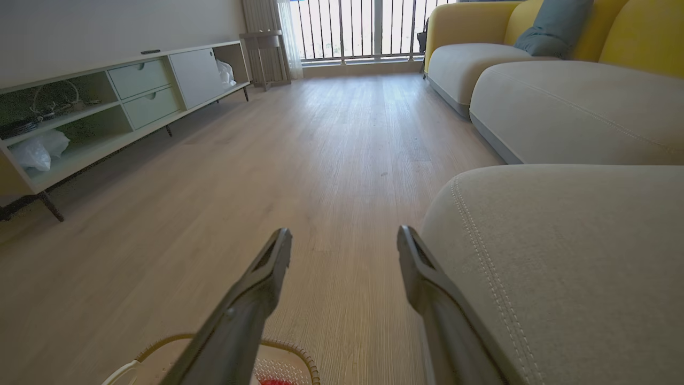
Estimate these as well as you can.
I'd like the distance from the camera to the point at (573, 192).
308 millimeters

Quick one: depth of the point at (256, 179)?
1182 millimeters

Could you figure out which of the seat at (577, 256) and the low white cabinet at (107, 107) is farther away?
the low white cabinet

Say the depth of the point at (503, 15).
2077 millimeters

